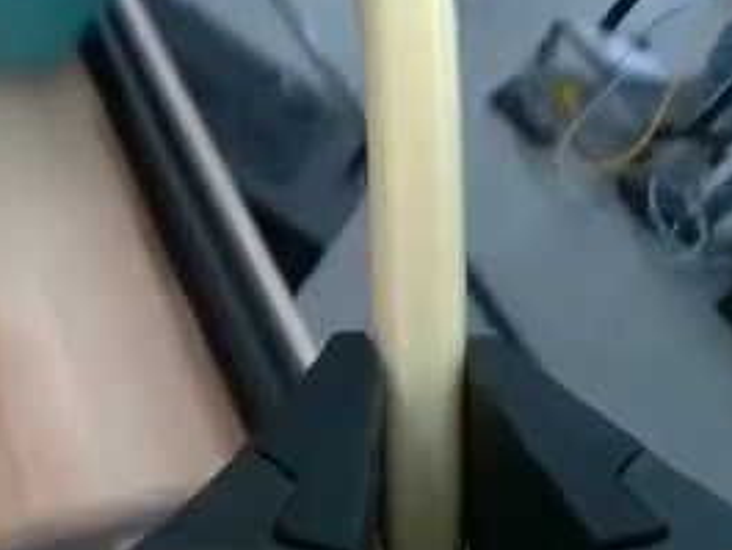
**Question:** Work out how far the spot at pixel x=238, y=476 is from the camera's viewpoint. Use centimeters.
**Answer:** The spot at pixel x=238, y=476 sits about 7.1 cm away.

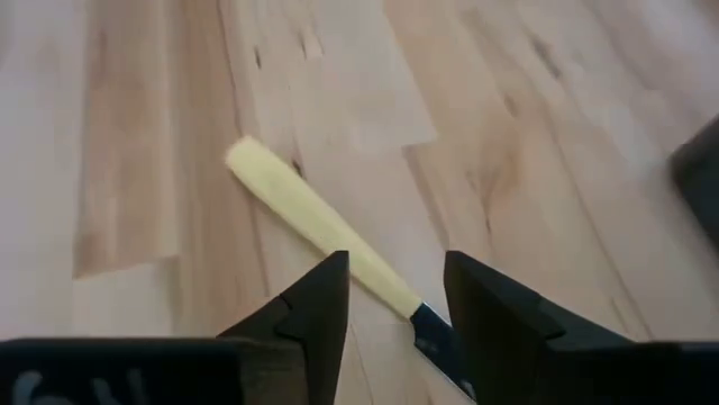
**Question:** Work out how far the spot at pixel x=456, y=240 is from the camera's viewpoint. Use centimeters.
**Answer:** The spot at pixel x=456, y=240 sits about 16.4 cm away.

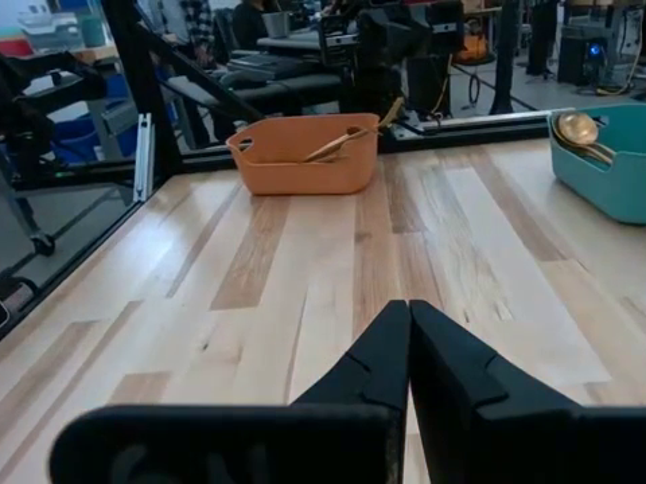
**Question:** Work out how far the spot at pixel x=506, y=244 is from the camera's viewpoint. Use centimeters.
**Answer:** The spot at pixel x=506, y=244 sits about 43.4 cm away.

